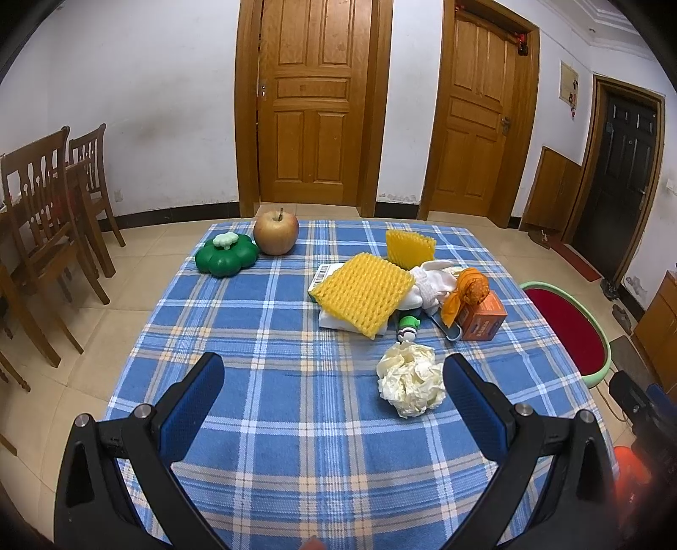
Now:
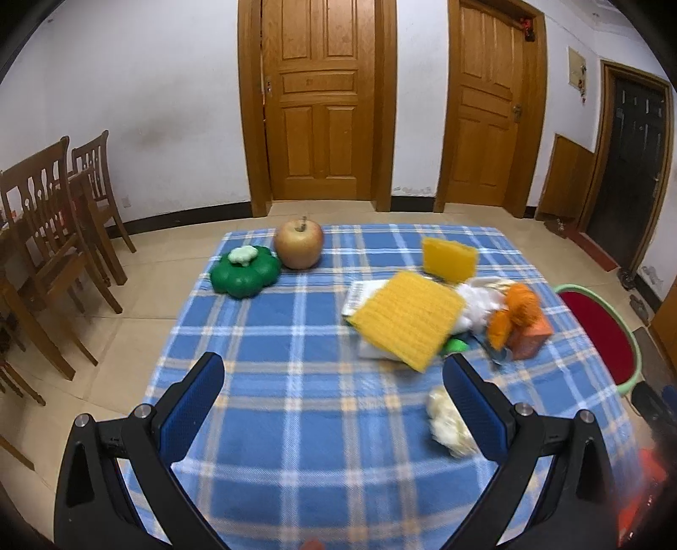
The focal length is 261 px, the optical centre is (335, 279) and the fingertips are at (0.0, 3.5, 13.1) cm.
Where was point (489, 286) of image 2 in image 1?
[444, 271]
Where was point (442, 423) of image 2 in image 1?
[387, 381]
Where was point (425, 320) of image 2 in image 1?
[378, 294]
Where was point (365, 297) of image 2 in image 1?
[328, 275]
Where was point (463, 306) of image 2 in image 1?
[414, 283]
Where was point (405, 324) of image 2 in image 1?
[360, 297]
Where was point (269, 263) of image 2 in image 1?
[248, 247]
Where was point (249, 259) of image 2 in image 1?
[230, 243]
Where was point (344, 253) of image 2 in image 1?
[317, 243]
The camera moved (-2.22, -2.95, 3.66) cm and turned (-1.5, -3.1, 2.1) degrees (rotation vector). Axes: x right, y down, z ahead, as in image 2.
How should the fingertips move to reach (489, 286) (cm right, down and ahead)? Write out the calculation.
In image 1: (444, 271)
Lens distortion: too large to triangulate
Depth ≈ 23.9 cm
Right of the camera ≈ 16.2 cm
Down from the camera ≈ 0.7 cm
Offset = (right, down, depth) - fingertips = (16.2, 0.7, 23.9) - (0.0, 3.5, 13.1) = (16.2, -2.8, 10.8) cm
Between the fingers? no
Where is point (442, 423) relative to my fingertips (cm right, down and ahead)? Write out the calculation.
In image 1: (387, 381)
Lens distortion: too large to triangulate
Depth ≈ 15.2 cm
Right of the camera ≈ 7.5 cm
Down from the camera ≈ 10.2 cm
Offset = (right, down, depth) - fingertips = (7.5, 10.2, 15.2) - (0.0, 3.5, 13.1) = (7.5, 6.7, 2.1) cm
Between the fingers? no
